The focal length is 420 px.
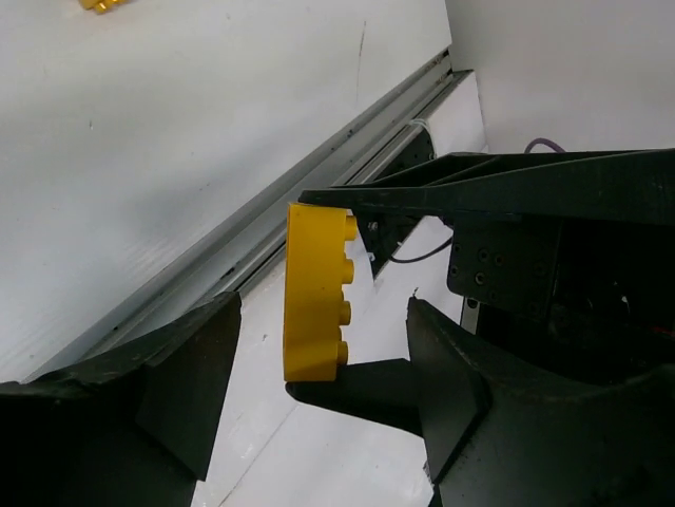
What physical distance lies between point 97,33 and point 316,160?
226 millimetres

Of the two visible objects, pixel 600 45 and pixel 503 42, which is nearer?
pixel 600 45

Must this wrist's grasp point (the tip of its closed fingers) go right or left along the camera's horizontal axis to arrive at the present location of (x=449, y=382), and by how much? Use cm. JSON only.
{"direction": "right", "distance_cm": 3.1}

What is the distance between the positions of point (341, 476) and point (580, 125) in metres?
0.63

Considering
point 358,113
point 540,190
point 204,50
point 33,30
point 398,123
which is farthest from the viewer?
point 398,123

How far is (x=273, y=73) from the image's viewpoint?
37.4 centimetres

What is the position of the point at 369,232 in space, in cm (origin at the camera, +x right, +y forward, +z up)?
(3.9, 50.6, 3.0)

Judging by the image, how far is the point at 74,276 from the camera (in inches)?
10.45

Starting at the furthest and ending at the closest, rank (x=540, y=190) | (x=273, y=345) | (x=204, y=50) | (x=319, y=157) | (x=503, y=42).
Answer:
(x=503, y=42) → (x=319, y=157) → (x=273, y=345) → (x=204, y=50) → (x=540, y=190)

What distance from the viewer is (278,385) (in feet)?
1.36

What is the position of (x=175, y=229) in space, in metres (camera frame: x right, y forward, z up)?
(-0.124, 0.317, 0.021)

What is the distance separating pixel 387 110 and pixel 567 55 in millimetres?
293

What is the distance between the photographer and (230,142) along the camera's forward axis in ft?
1.14

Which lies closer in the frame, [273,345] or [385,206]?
[385,206]

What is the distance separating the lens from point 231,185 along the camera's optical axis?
0.35 meters

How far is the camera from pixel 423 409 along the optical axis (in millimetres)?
119

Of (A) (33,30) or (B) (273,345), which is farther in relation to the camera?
(B) (273,345)

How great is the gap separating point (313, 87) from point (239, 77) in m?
0.09

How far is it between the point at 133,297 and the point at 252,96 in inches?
7.61

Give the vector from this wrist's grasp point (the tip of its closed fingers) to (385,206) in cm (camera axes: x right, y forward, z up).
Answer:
(2.1, -1.6, 3.3)

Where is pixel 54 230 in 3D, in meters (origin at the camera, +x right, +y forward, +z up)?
(-0.175, 0.254, 0.016)

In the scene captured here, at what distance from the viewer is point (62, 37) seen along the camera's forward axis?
0.25 m

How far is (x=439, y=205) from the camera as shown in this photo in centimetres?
13.0

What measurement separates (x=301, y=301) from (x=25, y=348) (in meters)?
0.21

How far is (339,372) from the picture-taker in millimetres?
157

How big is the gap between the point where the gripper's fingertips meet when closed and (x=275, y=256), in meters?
0.26

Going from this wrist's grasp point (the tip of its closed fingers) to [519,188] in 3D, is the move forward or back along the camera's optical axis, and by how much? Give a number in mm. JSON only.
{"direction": "back", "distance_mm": 26}
